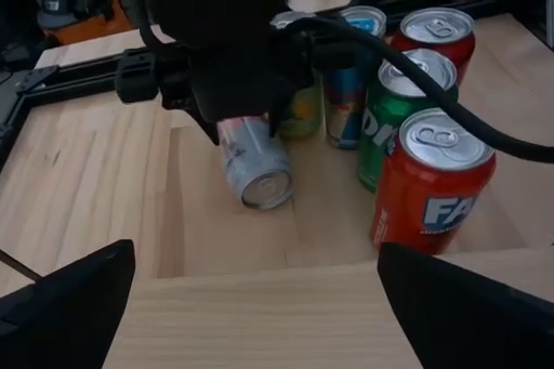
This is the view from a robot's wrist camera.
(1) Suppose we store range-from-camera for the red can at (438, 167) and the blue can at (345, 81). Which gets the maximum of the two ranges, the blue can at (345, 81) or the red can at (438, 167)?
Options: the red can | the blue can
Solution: the blue can
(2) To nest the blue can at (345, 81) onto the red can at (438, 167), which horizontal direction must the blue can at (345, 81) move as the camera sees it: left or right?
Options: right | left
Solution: right
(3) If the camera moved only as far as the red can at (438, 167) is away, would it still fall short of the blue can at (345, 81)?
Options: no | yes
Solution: yes
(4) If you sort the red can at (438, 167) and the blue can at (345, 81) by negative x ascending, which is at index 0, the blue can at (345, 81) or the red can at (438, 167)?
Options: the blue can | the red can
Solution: the red can
